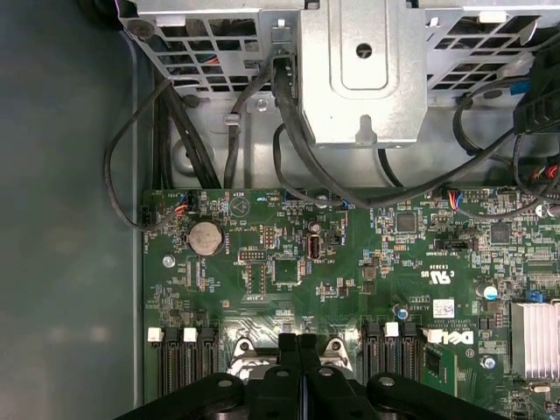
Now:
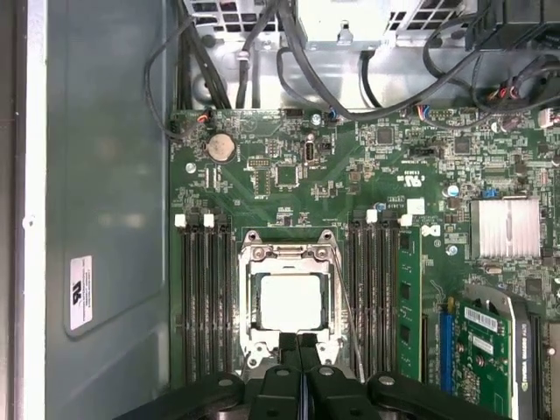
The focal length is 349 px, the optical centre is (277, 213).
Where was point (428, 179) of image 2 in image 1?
[458, 275]
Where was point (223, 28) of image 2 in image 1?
[208, 88]
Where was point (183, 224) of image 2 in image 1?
[158, 338]
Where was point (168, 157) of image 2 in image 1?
[141, 246]
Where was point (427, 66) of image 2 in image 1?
[459, 140]
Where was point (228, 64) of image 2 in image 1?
[215, 127]
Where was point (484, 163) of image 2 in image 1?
[527, 254]
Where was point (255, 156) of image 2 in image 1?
[247, 247]
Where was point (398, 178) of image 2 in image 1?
[422, 273]
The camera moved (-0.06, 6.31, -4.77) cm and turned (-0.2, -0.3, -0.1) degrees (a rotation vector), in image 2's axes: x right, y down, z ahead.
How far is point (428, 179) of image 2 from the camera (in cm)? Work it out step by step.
Same point in image 1: (458, 275)
Lens distortion: small
Without the rotation = (458, 275) rotated by (0.2, 0.3, 0.1) degrees = (460, 274)
Disparity in y = 274 - 179 = 95 px
Pixels from centre = 274 - 213 = 61 px
Depth = (focal length * move down - pixels from centre * move ahead) / disparity = (349 * 6.31 - 61 * (-4.77)) / 95 = (2202.19 - (-290.97)) / 95 = 2493.16 / 95 = 26.2 cm
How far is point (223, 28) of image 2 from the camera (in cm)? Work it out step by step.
Same point in image 1: (208, 88)
Lens distortion: small
Without the rotation = (208, 88) rotated by (0.2, 0.3, 0.1) degrees = (210, 87)
Disparity in y = 87 - 28 = 59 px
Pixels from centre = 87 - 213 = -126 px
Depth = (focal length * move down - pixels from centre * move ahead) / disparity = (349 * 6.31 - (-126) * (-4.77)) / 59 = (2202.19 - 601.02) / 59 = 1601.17 / 59 = 27.1 cm
